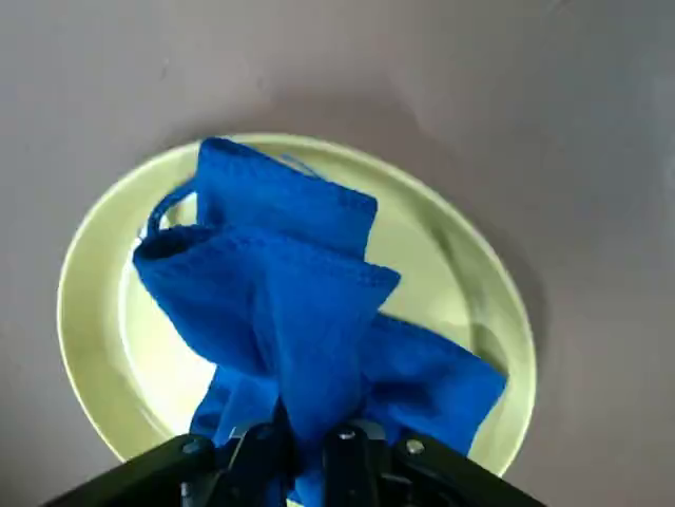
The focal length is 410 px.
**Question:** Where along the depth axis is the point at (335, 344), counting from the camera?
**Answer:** 0.106 m.

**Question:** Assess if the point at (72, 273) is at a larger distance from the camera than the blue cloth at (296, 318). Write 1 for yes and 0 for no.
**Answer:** 1

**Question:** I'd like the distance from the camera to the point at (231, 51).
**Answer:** 0.135 m.

